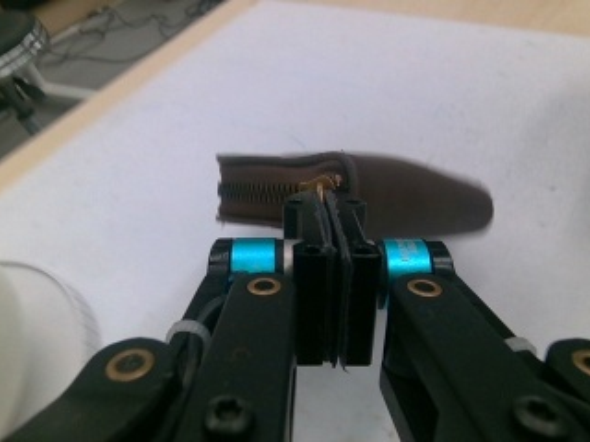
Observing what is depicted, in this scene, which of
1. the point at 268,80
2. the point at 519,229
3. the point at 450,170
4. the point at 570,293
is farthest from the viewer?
the point at 268,80

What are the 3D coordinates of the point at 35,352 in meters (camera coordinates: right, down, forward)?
(-0.128, 0.065, 0.193)

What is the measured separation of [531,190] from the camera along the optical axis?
224 mm

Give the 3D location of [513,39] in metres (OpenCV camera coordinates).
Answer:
(0.175, -0.146, 0.322)

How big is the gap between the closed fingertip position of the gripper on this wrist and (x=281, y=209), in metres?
0.040

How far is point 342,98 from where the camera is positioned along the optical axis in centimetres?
30.4

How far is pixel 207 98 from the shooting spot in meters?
0.330

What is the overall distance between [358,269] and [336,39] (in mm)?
332

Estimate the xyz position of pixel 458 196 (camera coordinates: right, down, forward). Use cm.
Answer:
(7.1, -1.1, 17.6)

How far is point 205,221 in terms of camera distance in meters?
0.243

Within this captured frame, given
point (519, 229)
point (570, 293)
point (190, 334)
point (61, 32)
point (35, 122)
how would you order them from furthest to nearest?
point (61, 32)
point (35, 122)
point (519, 229)
point (570, 293)
point (190, 334)

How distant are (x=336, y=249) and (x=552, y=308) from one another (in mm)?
145

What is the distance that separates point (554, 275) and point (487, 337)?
160 millimetres

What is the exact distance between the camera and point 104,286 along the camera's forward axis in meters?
0.223

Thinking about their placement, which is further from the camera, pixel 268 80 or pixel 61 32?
pixel 61 32

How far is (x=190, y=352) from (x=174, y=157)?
24.2 cm

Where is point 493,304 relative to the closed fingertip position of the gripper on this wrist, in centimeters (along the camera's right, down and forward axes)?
(8.4, 3.1, 7.2)

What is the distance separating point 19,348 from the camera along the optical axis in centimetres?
14.8

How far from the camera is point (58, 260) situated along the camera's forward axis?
0.240 meters

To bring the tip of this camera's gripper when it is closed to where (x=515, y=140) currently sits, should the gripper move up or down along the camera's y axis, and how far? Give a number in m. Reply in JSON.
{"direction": "up", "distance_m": 0.057}

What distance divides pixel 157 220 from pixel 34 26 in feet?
2.885

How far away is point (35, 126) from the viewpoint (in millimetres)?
1010

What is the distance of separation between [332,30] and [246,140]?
165mm

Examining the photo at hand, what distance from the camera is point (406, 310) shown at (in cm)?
6.9

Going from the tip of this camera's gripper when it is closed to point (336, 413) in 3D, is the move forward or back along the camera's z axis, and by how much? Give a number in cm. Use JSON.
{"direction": "forward", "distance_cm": 5.1}

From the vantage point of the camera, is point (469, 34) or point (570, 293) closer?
point (570, 293)

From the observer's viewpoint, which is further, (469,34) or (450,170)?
(469,34)
